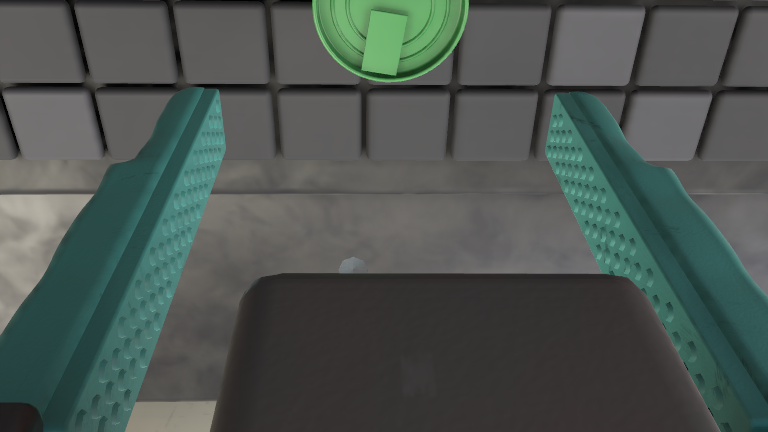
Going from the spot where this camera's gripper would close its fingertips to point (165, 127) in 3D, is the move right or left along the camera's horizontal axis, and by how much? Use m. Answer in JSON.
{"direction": "left", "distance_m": 0.047}

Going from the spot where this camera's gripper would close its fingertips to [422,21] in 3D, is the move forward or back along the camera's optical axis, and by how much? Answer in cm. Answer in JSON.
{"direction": "forward", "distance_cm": 8.6}

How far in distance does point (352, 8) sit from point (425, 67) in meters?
0.036

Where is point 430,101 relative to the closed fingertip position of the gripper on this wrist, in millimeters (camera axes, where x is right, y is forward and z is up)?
(27, 235, 45)

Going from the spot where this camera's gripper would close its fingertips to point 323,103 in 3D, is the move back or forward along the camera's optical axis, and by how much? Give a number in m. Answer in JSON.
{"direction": "forward", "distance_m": 0.234}

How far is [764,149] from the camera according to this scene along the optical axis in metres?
0.427

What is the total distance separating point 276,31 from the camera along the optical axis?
37.6 centimetres

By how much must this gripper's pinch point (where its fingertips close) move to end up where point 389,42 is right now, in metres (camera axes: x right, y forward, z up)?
(0.001, 0.088, 0.042)

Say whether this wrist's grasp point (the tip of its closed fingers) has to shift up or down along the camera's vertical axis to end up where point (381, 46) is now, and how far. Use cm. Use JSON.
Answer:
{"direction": "up", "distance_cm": 4.1}

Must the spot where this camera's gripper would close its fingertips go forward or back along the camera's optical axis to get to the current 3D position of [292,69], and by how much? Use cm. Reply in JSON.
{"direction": "forward", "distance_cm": 22.1}

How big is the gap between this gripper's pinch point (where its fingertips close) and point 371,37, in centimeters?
9.7

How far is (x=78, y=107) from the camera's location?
397 millimetres

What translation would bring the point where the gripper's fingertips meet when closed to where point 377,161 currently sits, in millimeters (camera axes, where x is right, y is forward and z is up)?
(-5, 266, 12)

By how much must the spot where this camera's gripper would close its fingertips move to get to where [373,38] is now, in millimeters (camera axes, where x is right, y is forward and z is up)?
(-5, 87, 44)

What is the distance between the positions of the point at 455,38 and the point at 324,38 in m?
0.049

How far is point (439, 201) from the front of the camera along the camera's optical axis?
0.478 meters

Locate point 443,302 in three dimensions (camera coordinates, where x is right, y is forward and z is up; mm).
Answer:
(4, 48, -6)

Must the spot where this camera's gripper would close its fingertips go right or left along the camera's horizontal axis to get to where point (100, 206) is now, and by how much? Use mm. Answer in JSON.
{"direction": "left", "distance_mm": 50}

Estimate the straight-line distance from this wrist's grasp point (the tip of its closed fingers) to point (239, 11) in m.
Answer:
0.235

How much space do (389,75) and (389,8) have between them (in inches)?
1.02
